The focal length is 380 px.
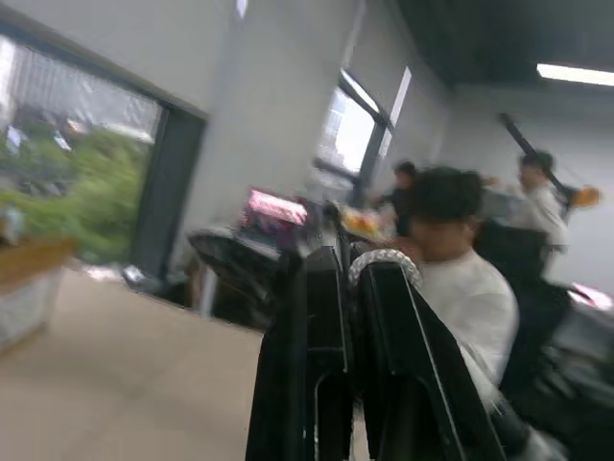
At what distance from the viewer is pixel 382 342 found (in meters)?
0.06

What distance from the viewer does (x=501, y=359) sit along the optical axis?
819mm

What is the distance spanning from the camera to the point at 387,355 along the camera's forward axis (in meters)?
0.06

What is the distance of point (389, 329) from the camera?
64 mm

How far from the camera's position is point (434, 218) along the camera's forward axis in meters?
0.87

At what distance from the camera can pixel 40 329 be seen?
467mm

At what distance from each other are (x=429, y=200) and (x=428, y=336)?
85.5 cm

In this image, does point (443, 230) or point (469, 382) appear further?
point (443, 230)

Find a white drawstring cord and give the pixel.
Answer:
[384, 257]

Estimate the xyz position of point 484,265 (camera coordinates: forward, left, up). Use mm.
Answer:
(893, -426, -76)

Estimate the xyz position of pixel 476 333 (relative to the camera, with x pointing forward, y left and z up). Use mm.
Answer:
(825, -377, -219)

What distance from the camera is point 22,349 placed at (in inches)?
17.09

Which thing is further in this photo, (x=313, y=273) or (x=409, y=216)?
(x=409, y=216)

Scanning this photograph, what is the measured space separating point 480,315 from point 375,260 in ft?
2.84

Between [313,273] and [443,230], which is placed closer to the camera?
[313,273]

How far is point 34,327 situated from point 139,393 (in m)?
0.16

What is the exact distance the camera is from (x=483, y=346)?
814 millimetres
